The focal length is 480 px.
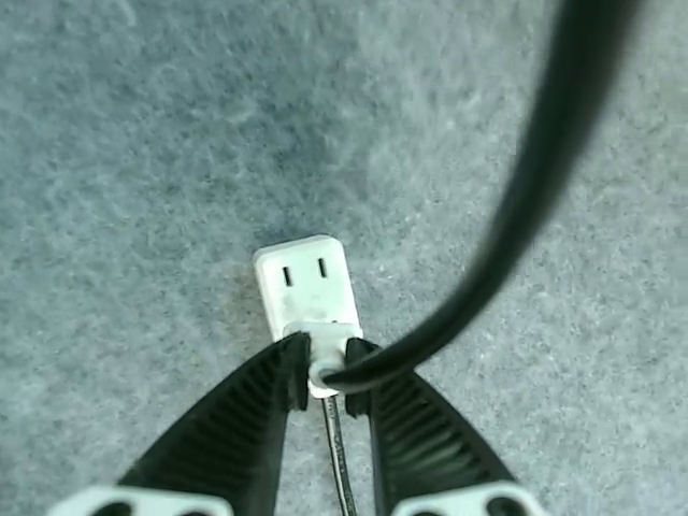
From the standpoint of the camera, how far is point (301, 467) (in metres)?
0.182

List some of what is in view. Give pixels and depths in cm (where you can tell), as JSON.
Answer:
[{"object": "black cord", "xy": [505, 238]}, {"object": "small white socket", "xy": [303, 282], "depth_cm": 16.0}, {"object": "grey carpet", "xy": [130, 161], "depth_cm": 15.5}]

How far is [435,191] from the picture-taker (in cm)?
18.8

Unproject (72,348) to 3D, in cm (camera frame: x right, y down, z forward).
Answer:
(-9.0, 2.9, 15.5)

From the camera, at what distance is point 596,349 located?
22.1 centimetres

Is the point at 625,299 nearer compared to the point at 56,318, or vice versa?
the point at 56,318

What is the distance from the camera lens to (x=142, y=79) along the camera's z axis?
153 mm

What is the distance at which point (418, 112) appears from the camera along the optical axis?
0.183 meters

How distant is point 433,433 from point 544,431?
14.9 cm

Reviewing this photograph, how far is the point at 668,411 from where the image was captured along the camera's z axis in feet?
0.786

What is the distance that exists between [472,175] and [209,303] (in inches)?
4.38

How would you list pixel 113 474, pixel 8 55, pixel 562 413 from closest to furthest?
pixel 8 55 → pixel 113 474 → pixel 562 413

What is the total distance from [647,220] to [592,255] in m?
0.034

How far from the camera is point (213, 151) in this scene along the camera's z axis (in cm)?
16.2

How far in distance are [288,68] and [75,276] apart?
9.7 cm

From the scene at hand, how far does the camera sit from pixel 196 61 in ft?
0.517

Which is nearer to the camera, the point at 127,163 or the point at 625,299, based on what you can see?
the point at 127,163

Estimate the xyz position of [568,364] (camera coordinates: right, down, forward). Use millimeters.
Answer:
(94, 47, 217)
